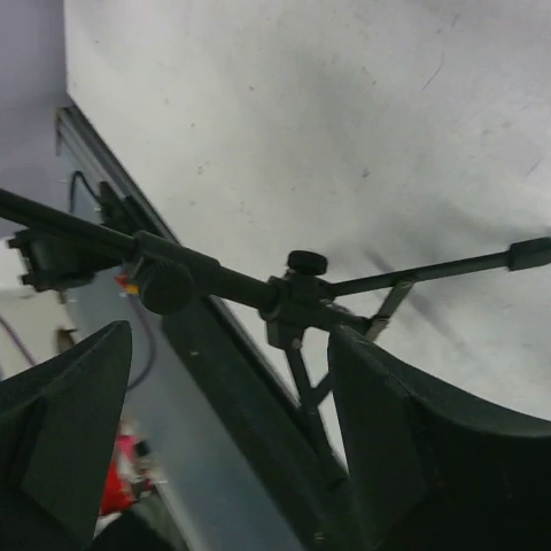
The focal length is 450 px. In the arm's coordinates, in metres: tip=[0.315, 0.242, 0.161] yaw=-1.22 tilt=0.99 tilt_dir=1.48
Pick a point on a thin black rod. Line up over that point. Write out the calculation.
Thin black rod: at (499, 258)
Spot straight below the gripper: (481, 224)
Offset right in the image ≈ 0.018 m
Offset up in the image ≈ -0.009 m
Image right, in the arm's axes = (cos(yaw), sin(yaw)) = (cos(-1.22), sin(-1.22)) = (0.344, -0.939)
Image up, in the arm's axes = (-sin(yaw), cos(yaw)) = (0.939, 0.344)
Move = offset right × image right + offset up × image up = 0.018 × (0.344, -0.939) + (-0.009) × (0.939, 0.344) = (-0.002, -0.020) m
Goal = tip + move = (0.315, 0.242) + (-0.002, -0.020) = (0.313, 0.222) m
Distance to move = √((-0.002)² + (-0.020)²) = 0.02010 m
Lined up already (within 0.02 m)? 0.02010 ≥ 0.02, so no
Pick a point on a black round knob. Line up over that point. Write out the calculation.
Black round knob: at (305, 263)
Spot straight below the gripper: (481, 224)
Offset right in the image ≈ -0.048 m
Offset up in the image ≈ -0.020 m
Image right, in the arm's axes = (cos(yaw), sin(yaw)) = (cos(-1.22), sin(-1.22)) = (0.344, -0.939)
Image up, in the arm's axes = (-sin(yaw), cos(yaw)) = (0.939, 0.344)
Move = offset right × image right + offset up × image up = -0.048 × (0.344, -0.939) + (-0.020) × (0.939, 0.344) = (-0.035, 0.038) m
Goal = tip + move = (0.315, 0.242) + (-0.035, 0.038) = (0.280, 0.280) m
Distance to move = √((-0.035)² + 0.038²) = 0.052 m
Lined up already (within 0.02 m)? 0.052 ≥ 0.02, so no
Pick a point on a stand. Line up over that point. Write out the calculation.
Stand: at (170, 272)
Spot straight below the gripper: (481, 224)
Offset right in the image ≈ -0.043 m
Offset up in the image ≈ 0.003 m
Image right, in the arm's axes = (cos(yaw), sin(yaw)) = (cos(-1.22), sin(-1.22)) = (0.344, -0.939)
Image up, in the arm's axes = (-sin(yaw), cos(yaw)) = (0.939, 0.344)
Move = offset right × image right + offset up × image up = -0.043 × (0.344, -0.939) + 0.003 × (0.939, 0.344) = (-0.012, 0.041) m
Goal = tip + move = (0.315, 0.242) + (-0.012, 0.041) = (0.303, 0.283) m
Distance to move = √((-0.012)² + 0.041²) = 0.043 m
Lined up already (within 0.02 m)? 0.043 ≥ 0.02, so no
